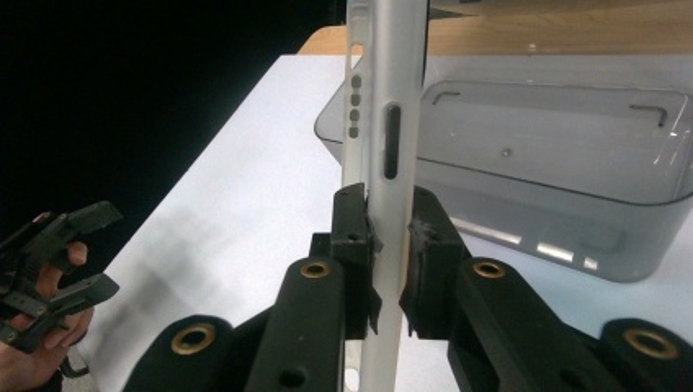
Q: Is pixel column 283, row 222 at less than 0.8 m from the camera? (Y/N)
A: Y
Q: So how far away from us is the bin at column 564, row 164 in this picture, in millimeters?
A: around 277 mm
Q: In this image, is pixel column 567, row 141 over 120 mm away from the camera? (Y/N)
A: Y
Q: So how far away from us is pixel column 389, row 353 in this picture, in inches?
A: around 3.6 in
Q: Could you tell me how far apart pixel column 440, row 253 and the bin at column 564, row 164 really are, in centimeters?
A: around 25.5 cm
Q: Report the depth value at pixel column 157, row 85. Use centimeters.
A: around 77.1 cm
